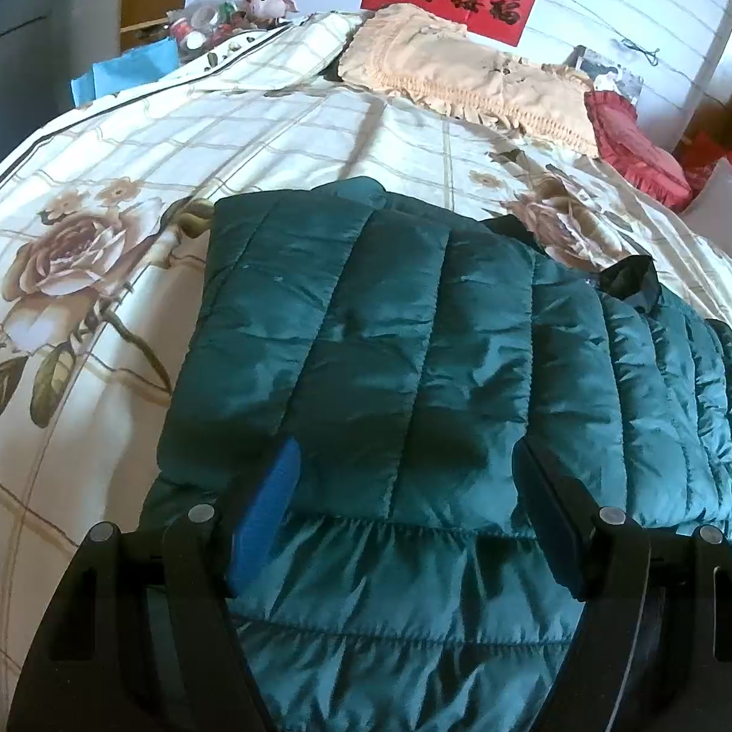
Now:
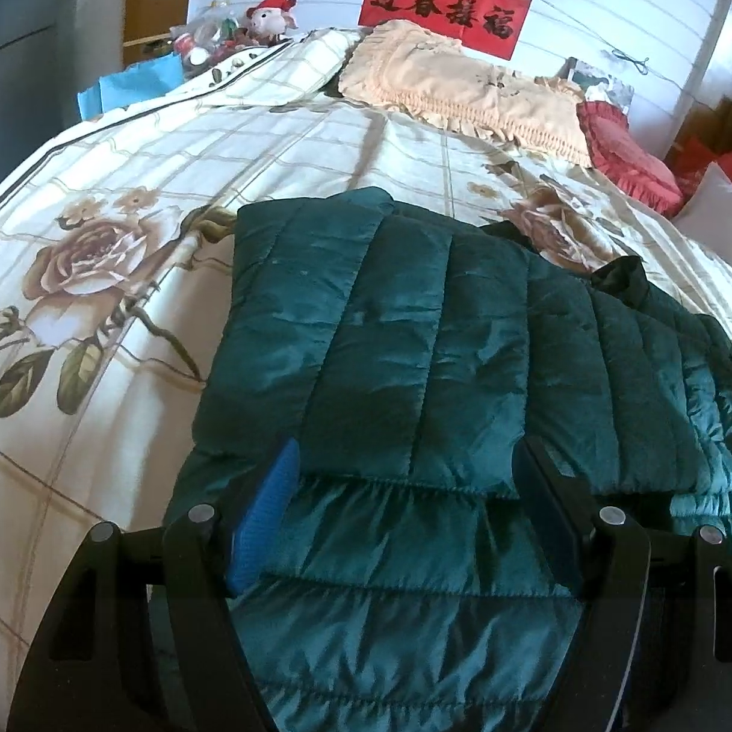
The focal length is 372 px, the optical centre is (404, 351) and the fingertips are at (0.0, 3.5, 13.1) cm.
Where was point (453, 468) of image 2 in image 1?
[439, 510]
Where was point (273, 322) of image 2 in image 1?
[240, 338]
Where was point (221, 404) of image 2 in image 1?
[182, 430]
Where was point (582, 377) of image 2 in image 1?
[590, 400]
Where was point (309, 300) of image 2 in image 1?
[282, 311]
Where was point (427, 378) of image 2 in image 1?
[413, 405]
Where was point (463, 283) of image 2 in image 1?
[458, 291]
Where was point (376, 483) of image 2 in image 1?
[354, 520]
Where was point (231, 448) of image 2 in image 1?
[195, 478]
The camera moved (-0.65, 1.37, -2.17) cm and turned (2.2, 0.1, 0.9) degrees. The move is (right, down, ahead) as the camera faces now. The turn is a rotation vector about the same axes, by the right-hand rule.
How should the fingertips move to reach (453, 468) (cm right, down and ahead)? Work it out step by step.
Match in image 1: (439, 510)
Lens distortion: too large to triangulate
Estimated depth ~ 14.6 cm
Right of the camera = (x - centre x) * depth / focal length = (453 - 404) * 14.6 / 372 = 1.9 cm
Down from the camera = (y - centre y) * depth / focal length = (468 - 351) * 14.6 / 372 = 4.6 cm
From the fingertips = (right, down, depth) - fingertips = (1.9, 4.6, 14.6) - (0.0, 3.5, 13.1) = (1.9, 1.1, 1.5) cm
Is that point where the fingertips would close? maybe
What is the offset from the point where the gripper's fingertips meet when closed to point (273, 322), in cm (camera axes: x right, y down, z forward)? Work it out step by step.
Match in image 1: (240, 338)
Lens distortion: too large to triangulate
Estimated depth ~ 16.3 cm
Right of the camera ~ -6.0 cm
Down from the camera ~ -1.4 cm
From the fingertips = (right, down, depth) - fingertips = (-6.0, -1.4, 16.3) - (0.0, 3.5, 13.1) = (-6.0, -4.9, 3.2) cm
Is that point where the fingertips would close? no
